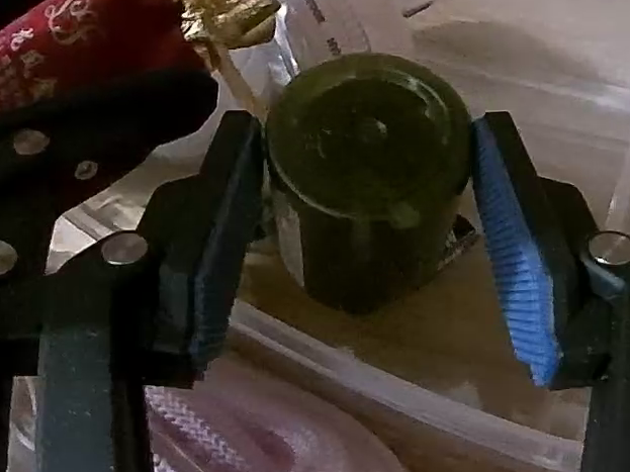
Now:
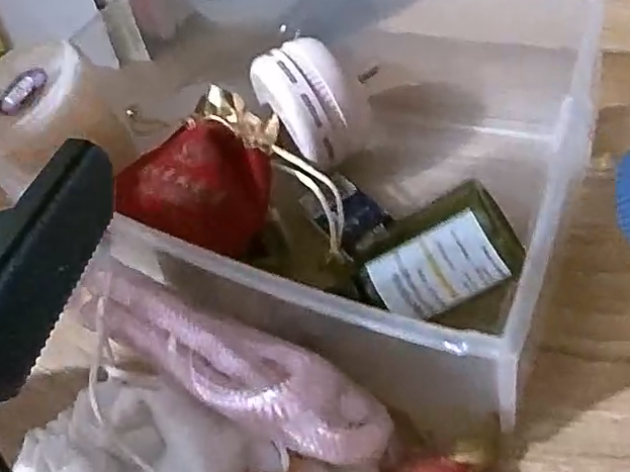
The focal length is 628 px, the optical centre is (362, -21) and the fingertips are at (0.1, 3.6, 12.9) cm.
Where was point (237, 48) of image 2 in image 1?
out of view
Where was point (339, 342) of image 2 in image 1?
[360, 406]
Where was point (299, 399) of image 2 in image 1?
out of view
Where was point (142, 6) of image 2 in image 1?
out of view
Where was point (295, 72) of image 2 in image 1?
[324, 5]
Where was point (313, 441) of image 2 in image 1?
out of view
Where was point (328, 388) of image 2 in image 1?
out of view
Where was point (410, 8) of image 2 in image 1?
out of view
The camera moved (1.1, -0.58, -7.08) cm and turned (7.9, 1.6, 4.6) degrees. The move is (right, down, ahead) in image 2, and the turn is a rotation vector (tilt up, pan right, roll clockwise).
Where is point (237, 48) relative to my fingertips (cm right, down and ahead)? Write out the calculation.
In image 1: out of view, so can't triangulate
Depth by eye ≈ 38.6 cm
Right of the camera = (x - centre x) · depth / focal length = (237 - 362) · 38.6 / 628 = -7.7 cm
Down from the camera = (y - centre y) · depth / focal length = (48 - (-21)) · 38.6 / 628 = 4.2 cm
Offset = (right, down, depth) - fingertips = (-7.7, 4.2, 38.6) - (0.1, 3.6, 12.9) = (-7.8, 0.6, 25.7) cm
Would the fingertips close on that exact spot? no
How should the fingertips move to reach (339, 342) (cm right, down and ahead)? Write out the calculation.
In image 1: (360, 406)
Lens distortion: large, but it has little effect on this depth
Without the rotation = (360, 406) rotated by (-7.9, -1.6, -4.6) degrees = (383, 546)
Disparity in y = 546 - 342 = 204 px
Pixels from centre = 546 - (-21) = 567 px
Depth = (focal length · move down - pixels from centre · move ahead) / disparity = (628 · (-0.58) - 567 · (-7.08)) / 204 = (-364.24 - (-4014.36)) / 204 = 3650.12 / 204 = 17.9 cm
Right of the camera ≈ -0.7 cm
Down from the camera ≈ 11.8 cm
Offset = (right, down, depth) - fingertips = (-0.7, 11.8, 17.9) - (0.1, 3.6, 12.9) = (-0.8, 8.2, 5.0) cm
Would the fingertips close on that exact spot? no
